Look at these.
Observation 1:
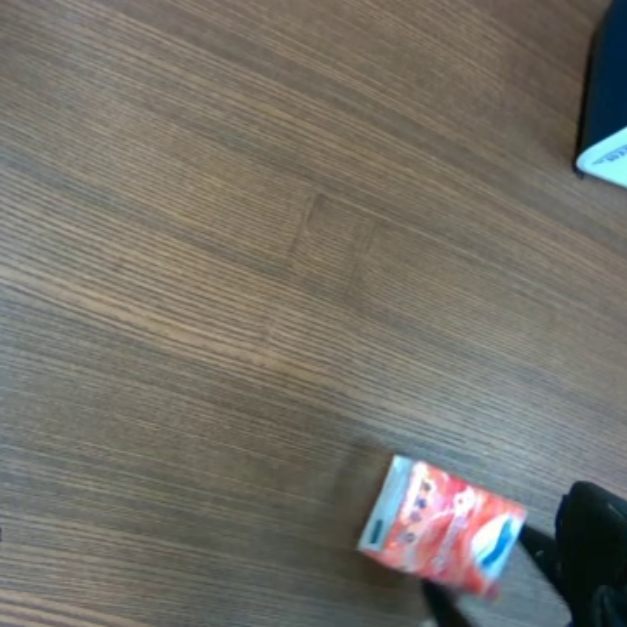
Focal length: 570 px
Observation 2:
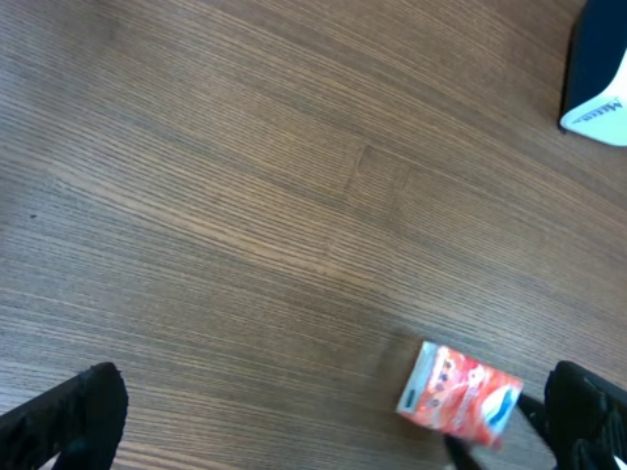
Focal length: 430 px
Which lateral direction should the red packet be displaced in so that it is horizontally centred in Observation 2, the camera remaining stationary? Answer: Left
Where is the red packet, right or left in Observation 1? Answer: Right
